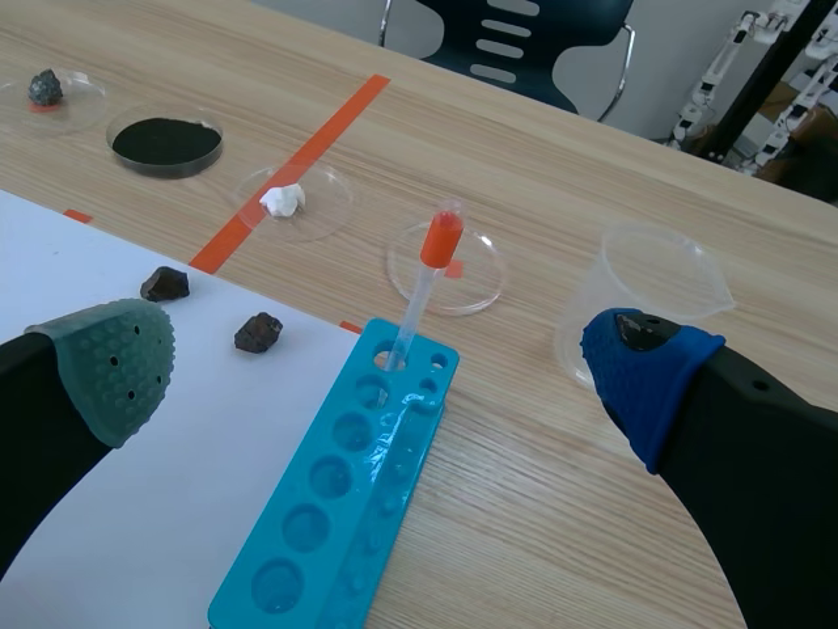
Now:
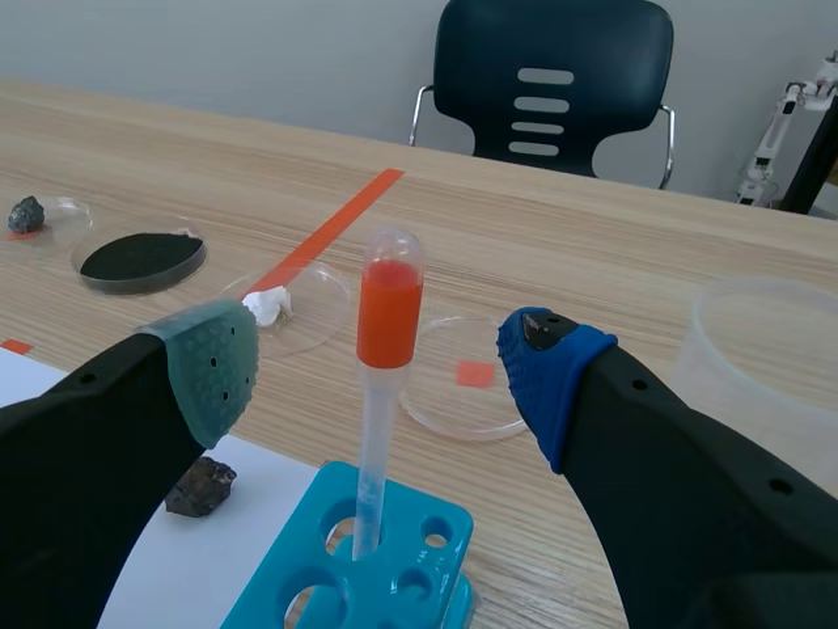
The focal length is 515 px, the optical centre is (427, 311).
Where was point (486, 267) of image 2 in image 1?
[459, 182]
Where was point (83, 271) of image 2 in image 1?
[115, 151]
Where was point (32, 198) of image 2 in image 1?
[50, 71]
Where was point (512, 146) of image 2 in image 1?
[479, 43]
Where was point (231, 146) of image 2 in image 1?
[224, 29]
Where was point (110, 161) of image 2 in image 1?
[104, 32]
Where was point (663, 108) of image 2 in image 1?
[625, 26]
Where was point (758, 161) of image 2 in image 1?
[703, 86]
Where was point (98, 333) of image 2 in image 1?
[145, 210]
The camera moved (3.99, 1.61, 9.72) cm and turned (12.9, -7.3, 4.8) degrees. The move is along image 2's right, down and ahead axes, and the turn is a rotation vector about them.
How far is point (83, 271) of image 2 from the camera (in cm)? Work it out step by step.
Same point in image 1: (115, 151)
Lens distortion: small
Without the rotation = (115, 151) rotated by (-12.9, 7.3, -4.8) degrees = (202, 299)
Shift in x = 202 - 83 = 119 px
Pixels from centre = 202 - 427 = -225 px
Depth = (focal length × move right - pixels from centre × move ahead) / shift = (515 × 3.99 - (-225) × 9.72) / 119 = (2054.85 - (-2187)) / 119 = 4241.85 / 119 = 35.6 cm
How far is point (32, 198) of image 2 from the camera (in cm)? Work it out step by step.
Same point in image 1: (50, 71)
Lens distortion: small
Without the rotation = (50, 71) rotated by (-12.9, 7.3, -4.8) degrees = (151, 238)
Shift in x = 151 - 32 = 119 px
Pixels from centre = 151 - 427 = -276 px
Depth = (focal length × move right - pixels from centre × move ahead) / shift = (515 × 3.99 - (-276) × 9.72) / 119 = (2054.85 - (-2682.72)) / 119 = 4737.57 / 119 = 39.8 cm
